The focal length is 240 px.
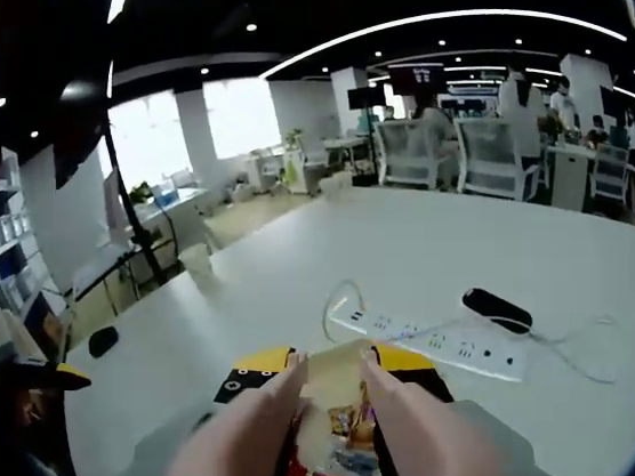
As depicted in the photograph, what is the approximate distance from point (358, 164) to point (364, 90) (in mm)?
1294

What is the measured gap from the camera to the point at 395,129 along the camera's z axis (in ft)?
5.537

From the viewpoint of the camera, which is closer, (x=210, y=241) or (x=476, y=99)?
(x=210, y=241)

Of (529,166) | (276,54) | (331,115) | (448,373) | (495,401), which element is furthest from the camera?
(331,115)

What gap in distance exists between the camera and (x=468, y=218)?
535mm

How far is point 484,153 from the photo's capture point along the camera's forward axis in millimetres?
1231

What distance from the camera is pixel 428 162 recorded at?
1627 millimetres

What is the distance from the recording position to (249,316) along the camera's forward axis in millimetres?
397

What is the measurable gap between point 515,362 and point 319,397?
9.50 inches

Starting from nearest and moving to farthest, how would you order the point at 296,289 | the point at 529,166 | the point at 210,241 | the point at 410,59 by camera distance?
the point at 296,289 < the point at 529,166 < the point at 210,241 < the point at 410,59

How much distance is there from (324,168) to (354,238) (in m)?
3.209

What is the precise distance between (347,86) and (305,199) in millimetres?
3760

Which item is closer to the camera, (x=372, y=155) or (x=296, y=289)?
(x=296, y=289)

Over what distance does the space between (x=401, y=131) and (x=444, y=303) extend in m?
1.704

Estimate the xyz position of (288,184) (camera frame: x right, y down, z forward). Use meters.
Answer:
(-0.511, -0.928, 4.108)

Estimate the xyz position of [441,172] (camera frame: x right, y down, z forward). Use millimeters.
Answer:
(953, -506, 1650)

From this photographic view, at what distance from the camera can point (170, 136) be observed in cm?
364.0

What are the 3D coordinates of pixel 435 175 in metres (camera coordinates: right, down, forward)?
(0.883, -0.474, 1.621)

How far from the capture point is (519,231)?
422mm

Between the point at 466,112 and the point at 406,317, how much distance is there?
6.893m

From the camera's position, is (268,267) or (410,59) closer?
(268,267)

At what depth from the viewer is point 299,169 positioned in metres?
3.750

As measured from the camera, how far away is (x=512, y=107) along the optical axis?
1.126m
